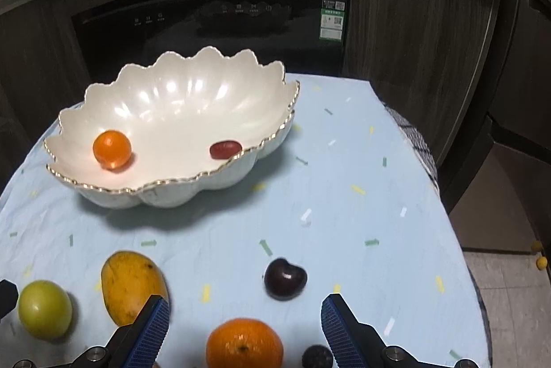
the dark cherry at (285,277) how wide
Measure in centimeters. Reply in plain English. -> From the image, the width of the dark cherry at (285,277) is estimated at 2.9 centimeters.
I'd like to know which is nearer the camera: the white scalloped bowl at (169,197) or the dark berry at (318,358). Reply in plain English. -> Comparing the white scalloped bowl at (169,197) with the dark berry at (318,358), the nearer to the camera is the dark berry.
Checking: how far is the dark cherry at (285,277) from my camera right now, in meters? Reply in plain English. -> The depth of the dark cherry at (285,277) is 0.182 meters.
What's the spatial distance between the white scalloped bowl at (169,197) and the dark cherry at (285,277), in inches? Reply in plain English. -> The dark cherry at (285,277) lies at a distance from the white scalloped bowl at (169,197) of about 4.0 inches.
